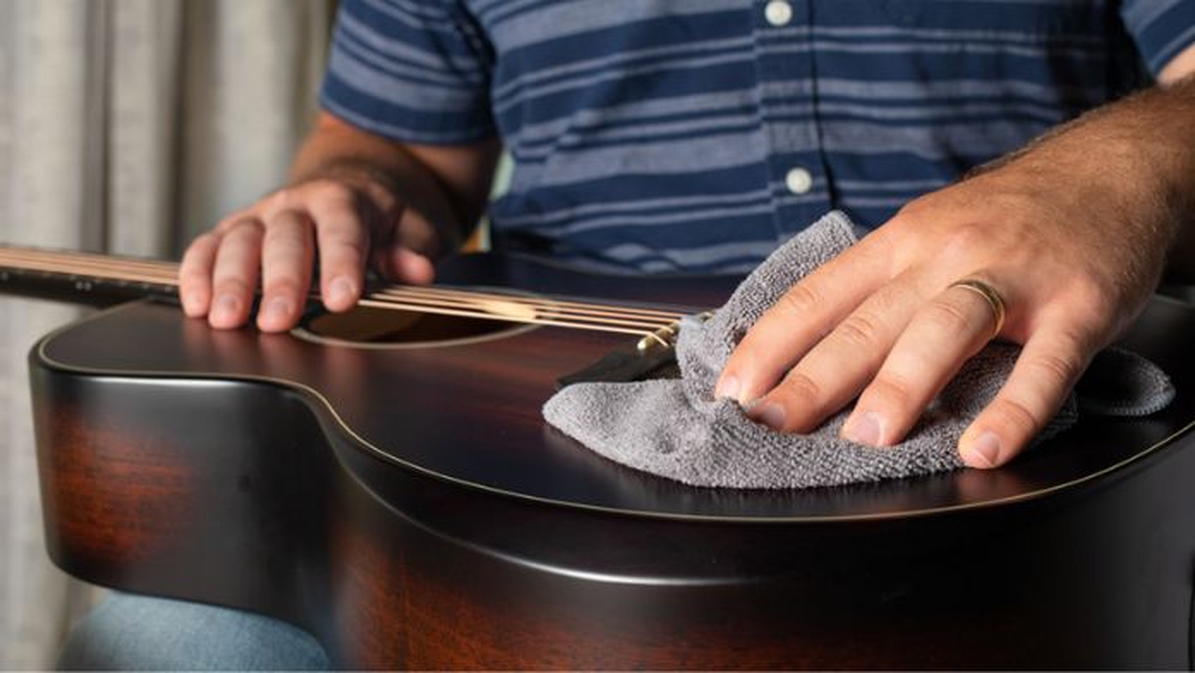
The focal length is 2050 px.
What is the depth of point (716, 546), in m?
0.677
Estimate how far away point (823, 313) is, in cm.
78.1
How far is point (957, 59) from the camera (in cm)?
106.1
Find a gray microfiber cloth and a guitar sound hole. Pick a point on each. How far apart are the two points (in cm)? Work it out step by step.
Gray microfiber cloth: at (802, 459), depth ~ 71.8 cm
Guitar sound hole: at (400, 328), depth ~ 96.4 cm
Offset in the image plane ~ 17.1 cm
Depth offset = 96.4 - 71.8 = 24.6 cm
Total distance = sqrt(offset in the image plane**2 + depth offset**2) = sqrt(17.1**2 + 24.6**2) = 30.0 cm
